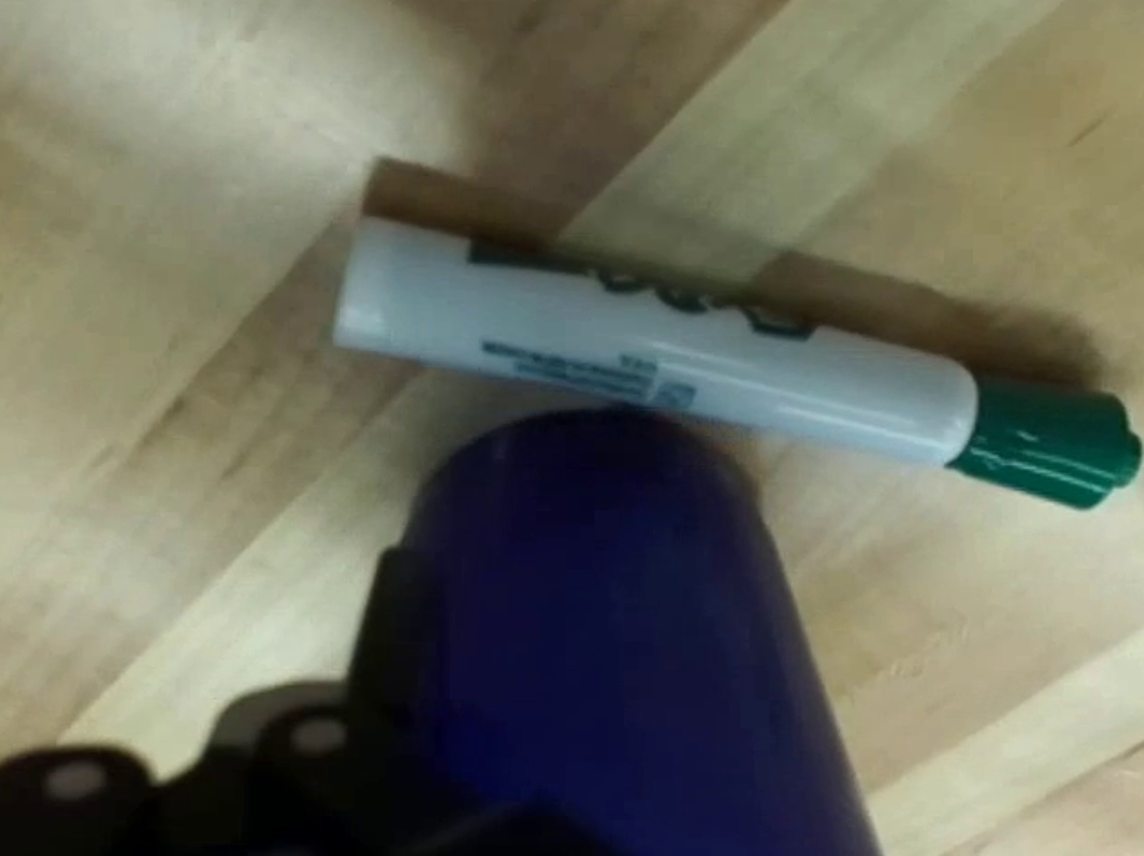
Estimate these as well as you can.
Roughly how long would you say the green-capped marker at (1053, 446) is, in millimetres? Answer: About 26 millimetres, I think.
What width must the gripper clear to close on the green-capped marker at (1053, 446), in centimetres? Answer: Roughly 1.7 centimetres.
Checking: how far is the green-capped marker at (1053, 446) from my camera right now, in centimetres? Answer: That's 19.7 centimetres.
